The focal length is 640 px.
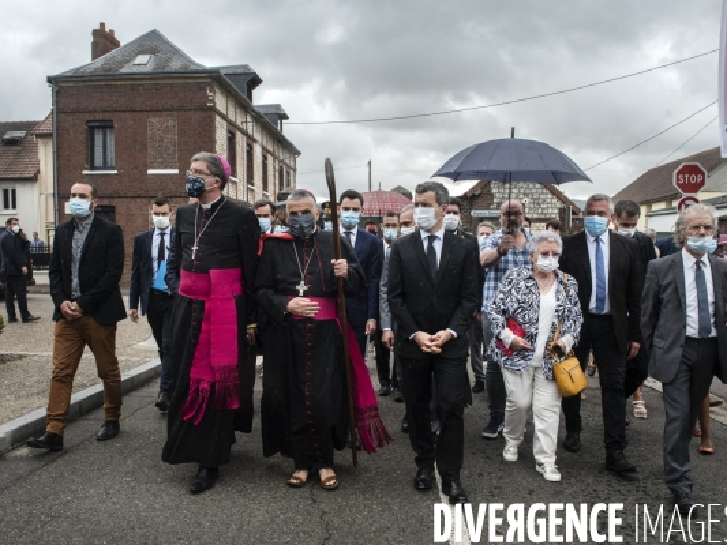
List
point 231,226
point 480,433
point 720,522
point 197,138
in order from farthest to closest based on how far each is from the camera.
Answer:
point 197,138 > point 480,433 > point 231,226 > point 720,522

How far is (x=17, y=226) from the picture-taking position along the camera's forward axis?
14304mm

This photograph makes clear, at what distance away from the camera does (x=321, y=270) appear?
4.46 m

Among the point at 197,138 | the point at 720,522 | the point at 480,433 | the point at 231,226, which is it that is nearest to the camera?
the point at 720,522

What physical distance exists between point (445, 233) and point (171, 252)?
6.76 ft

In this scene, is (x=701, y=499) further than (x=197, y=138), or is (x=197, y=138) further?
(x=197, y=138)

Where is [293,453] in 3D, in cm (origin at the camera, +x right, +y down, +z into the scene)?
(-48, 124, 440)

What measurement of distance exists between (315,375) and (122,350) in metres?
6.01

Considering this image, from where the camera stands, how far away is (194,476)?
15.0 feet

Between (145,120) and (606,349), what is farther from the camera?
(145,120)

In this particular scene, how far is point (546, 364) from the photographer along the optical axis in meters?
4.70

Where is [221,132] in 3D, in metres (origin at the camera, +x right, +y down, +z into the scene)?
(-5.56, -5.48, 25.15)

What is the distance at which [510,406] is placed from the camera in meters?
4.91

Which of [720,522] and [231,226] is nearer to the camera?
[720,522]

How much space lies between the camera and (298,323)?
4.42m

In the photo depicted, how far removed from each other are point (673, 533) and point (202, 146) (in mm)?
22594

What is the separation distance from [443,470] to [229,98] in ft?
80.4

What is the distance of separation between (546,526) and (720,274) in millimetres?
2088

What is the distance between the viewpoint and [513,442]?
16.3 feet

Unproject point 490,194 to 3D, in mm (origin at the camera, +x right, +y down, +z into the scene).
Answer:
(6512, -4024, 32567)

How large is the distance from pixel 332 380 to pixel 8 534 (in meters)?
2.06

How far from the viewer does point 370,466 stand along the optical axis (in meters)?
4.74

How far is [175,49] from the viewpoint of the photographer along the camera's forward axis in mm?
25899
